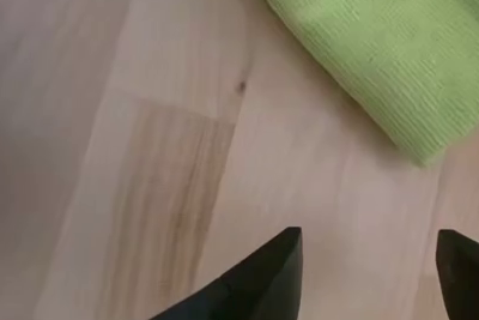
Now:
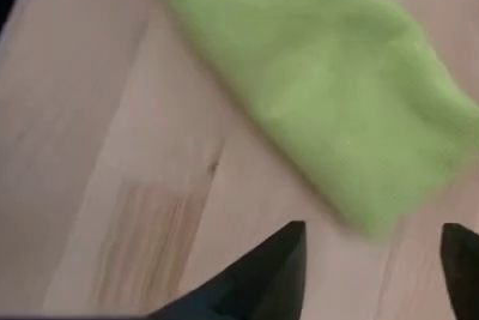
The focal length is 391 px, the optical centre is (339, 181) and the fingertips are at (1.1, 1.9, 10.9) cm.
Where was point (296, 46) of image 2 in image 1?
out of view
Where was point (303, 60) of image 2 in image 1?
out of view
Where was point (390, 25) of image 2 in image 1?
out of view
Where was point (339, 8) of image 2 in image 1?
out of view
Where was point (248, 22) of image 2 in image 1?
out of view
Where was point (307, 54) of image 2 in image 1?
out of view
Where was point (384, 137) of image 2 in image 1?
[436, 46]
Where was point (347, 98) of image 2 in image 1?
[393, 0]
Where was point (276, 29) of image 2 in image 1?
out of view
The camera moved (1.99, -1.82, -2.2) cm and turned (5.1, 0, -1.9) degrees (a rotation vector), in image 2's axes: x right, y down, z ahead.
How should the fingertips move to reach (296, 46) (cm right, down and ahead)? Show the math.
Same point in image 1: out of view, so can't triangulate
Depth by eye ≈ 17.9 cm
Right of the camera = (x - centre x) × depth / focal length = (296 - 339) × 17.9 / 391 = -2.0 cm
Down from the camera = (y - centre y) × depth / focal length = (46 - 181) × 17.9 / 391 = -6.2 cm
Offset = (right, down, depth) - fingertips = (-2.0, -6.2, 17.9) - (1.1, 1.9, 10.9) = (-3.1, -8.1, 7.0) cm
Between the fingers? no
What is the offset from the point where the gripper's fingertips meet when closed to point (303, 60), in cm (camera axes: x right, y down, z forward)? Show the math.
Same point in image 1: out of view, so can't triangulate
Depth by eye ≈ 18.0 cm
Right of the camera = (x - centre x) × depth / focal length = (303 - 339) × 18.0 / 391 = -1.7 cm
Down from the camera = (y - centre y) × depth / focal length = (60 - 181) × 18.0 / 391 = -5.6 cm
Offset = (right, down, depth) - fingertips = (-1.7, -5.6, 18.0) - (1.1, 1.9, 10.9) = (-2.8, -7.5, 7.1) cm
Between the fingers? no
